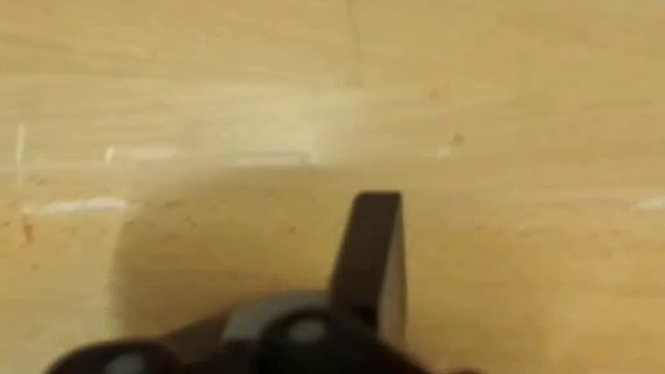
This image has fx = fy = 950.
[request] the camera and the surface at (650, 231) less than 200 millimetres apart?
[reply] no
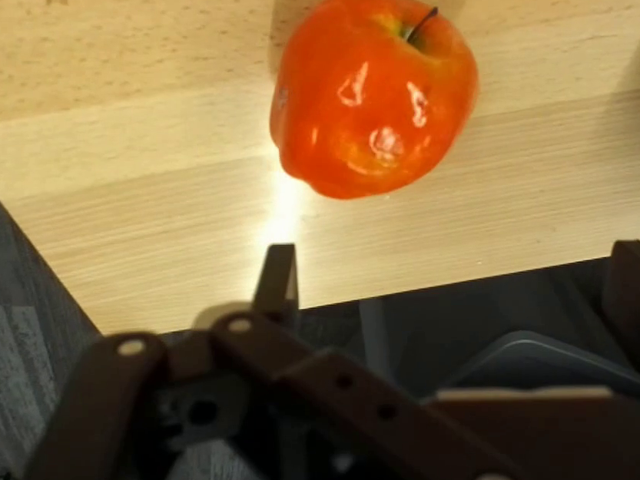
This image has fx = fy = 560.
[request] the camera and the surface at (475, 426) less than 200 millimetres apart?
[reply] yes
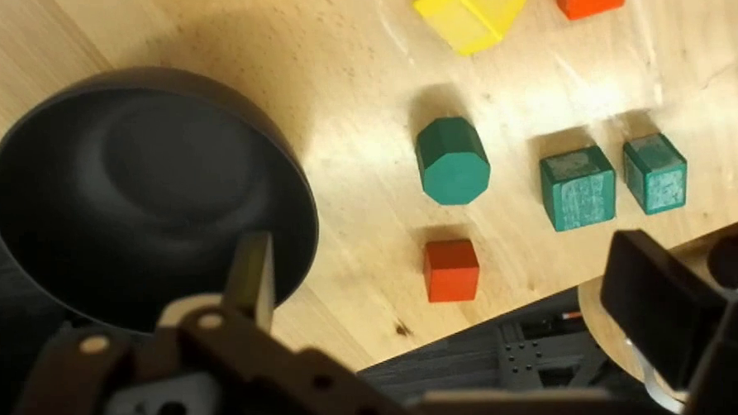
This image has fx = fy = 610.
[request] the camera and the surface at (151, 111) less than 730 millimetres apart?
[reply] yes
